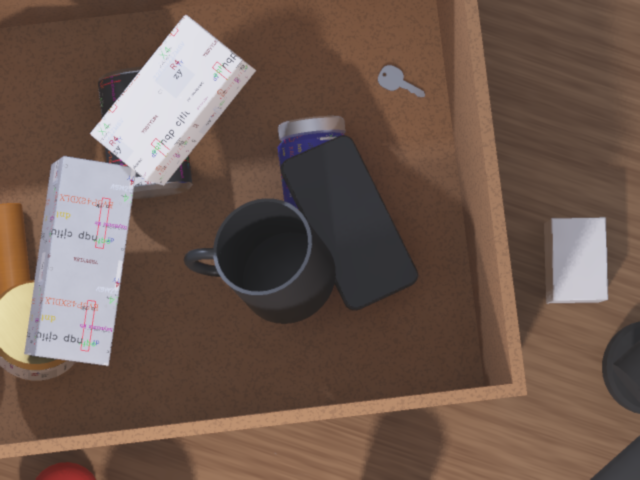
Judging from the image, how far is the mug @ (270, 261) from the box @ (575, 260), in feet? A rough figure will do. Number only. 1
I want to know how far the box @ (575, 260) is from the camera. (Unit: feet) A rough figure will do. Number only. 6
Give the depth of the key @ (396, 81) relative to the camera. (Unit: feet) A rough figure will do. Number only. 6
